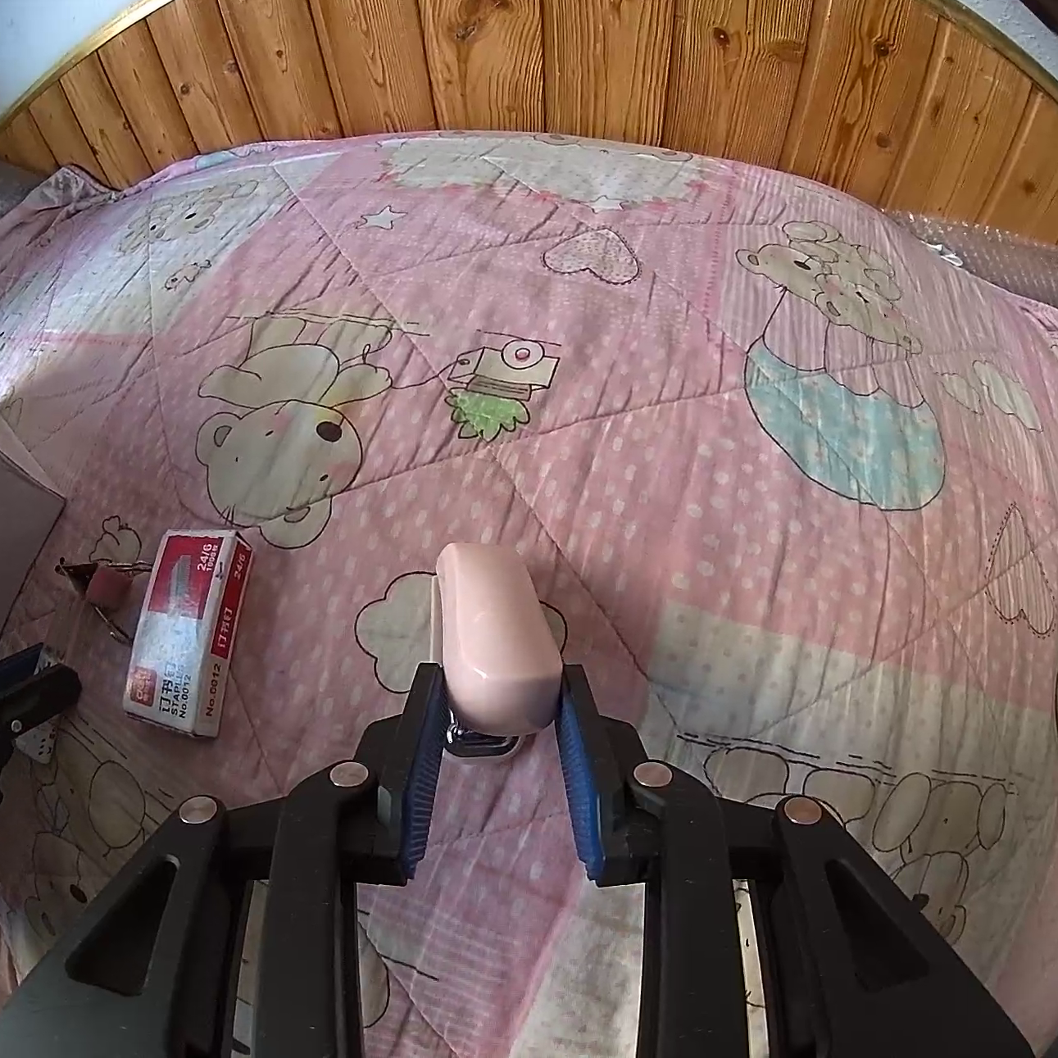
In this image, is the pink stapler narrower than 0.05 meters?
Answer:
Yes
Point to the staple box, then give the depth in meters.
Answer:
[188, 633], 0.135 meters
